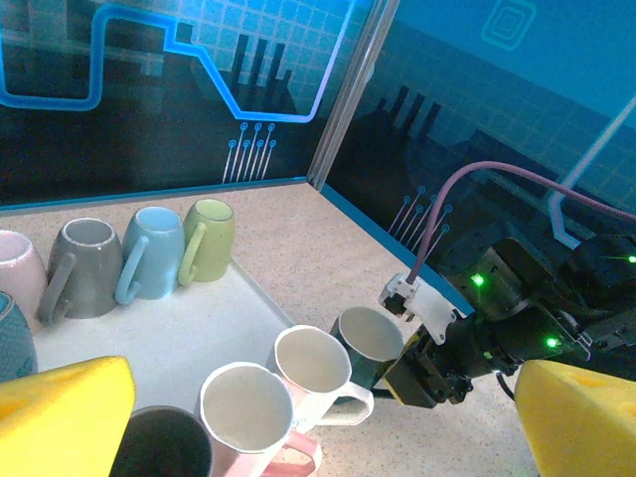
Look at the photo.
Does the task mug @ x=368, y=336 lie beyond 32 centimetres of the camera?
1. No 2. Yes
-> 2
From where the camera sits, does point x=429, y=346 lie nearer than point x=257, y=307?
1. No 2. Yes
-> 2
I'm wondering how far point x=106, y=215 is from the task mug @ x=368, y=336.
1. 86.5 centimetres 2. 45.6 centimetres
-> 2
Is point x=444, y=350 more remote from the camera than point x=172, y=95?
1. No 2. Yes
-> 1
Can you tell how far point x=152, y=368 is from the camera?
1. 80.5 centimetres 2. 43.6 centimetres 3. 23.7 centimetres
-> 2
